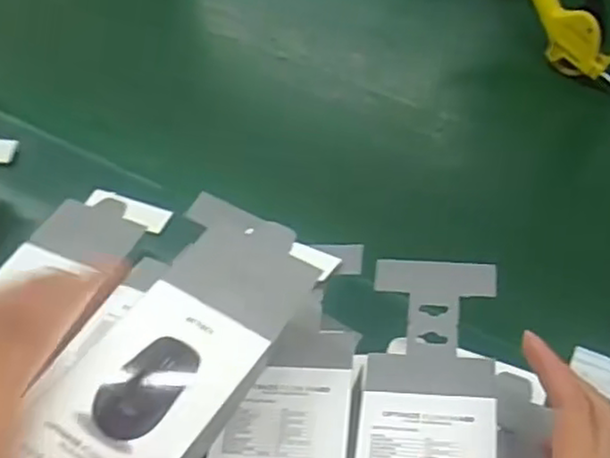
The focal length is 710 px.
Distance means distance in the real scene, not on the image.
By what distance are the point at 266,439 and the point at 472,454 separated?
10.3 centimetres

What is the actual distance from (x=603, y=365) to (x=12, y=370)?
35.0cm

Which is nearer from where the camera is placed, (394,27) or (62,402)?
(62,402)

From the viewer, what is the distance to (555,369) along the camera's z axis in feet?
1.04

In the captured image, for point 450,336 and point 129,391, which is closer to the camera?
point 129,391

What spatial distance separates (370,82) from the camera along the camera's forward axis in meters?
0.64

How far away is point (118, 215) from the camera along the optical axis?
0.51 meters

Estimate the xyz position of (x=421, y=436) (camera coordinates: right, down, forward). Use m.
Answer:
(0.058, 0.103, 0.346)

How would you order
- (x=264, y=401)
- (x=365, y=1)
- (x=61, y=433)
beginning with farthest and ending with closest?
(x=365, y=1)
(x=264, y=401)
(x=61, y=433)

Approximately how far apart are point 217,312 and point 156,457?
75 millimetres

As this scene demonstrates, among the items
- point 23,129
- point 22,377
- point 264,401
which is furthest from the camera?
point 23,129

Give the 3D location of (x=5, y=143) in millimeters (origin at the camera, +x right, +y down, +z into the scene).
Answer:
(-238, -67, 607)

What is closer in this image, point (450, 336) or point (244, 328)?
point (244, 328)

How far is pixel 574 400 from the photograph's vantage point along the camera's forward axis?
304 mm

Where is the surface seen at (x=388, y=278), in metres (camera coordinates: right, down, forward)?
(0.048, 0.029, 0.408)

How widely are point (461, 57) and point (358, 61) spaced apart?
18.1cm

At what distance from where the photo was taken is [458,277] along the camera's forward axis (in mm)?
399

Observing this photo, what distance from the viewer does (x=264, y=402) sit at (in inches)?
14.51

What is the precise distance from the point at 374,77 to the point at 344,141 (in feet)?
0.22

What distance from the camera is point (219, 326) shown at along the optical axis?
0.34 m

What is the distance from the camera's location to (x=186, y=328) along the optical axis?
34.5cm

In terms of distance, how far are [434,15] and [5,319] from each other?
0.64 meters

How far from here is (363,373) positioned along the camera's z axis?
1.227ft
